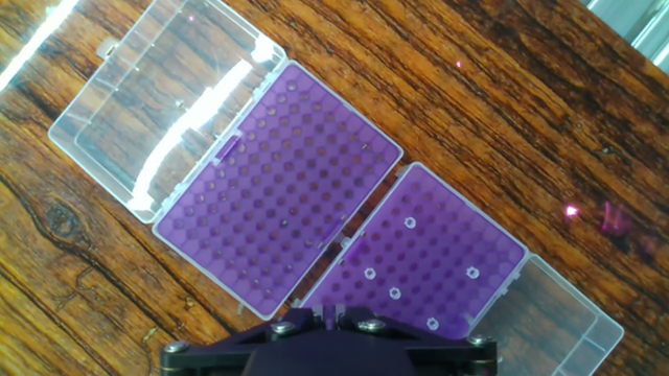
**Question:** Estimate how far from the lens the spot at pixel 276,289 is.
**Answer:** Somewhere near 260 millimetres.

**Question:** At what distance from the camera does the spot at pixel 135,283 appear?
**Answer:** That's 304 millimetres.

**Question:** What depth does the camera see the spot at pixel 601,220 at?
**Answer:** It's about 312 millimetres away.

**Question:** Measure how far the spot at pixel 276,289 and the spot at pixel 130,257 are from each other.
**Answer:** 109 millimetres

